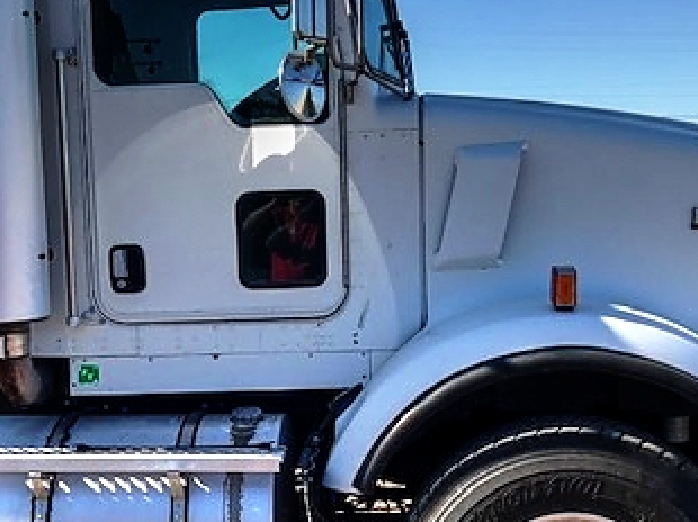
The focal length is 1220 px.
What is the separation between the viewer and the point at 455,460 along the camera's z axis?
3.91 metres

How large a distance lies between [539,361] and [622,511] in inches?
20.3

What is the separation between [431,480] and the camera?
3.92m

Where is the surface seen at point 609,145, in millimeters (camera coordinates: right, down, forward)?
(865, -385, 4164)

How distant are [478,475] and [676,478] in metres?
0.59

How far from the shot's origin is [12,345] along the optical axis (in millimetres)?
4098

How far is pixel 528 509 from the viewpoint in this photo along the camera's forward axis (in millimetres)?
3743

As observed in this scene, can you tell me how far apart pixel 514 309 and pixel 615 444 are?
57cm

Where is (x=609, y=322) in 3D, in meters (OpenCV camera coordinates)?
(0.81, 0.20, 3.89)

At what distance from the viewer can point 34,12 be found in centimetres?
407

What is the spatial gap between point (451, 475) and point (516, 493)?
21 centimetres

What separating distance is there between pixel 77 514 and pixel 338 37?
1790 millimetres

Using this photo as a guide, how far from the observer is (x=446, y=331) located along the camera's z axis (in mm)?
4040

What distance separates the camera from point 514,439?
3.82 m

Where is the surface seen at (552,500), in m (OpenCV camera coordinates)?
(0.62, 0.73, 3.73)

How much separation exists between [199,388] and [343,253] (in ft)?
2.30

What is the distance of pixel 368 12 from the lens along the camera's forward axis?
4430 millimetres

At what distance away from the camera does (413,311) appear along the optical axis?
420cm
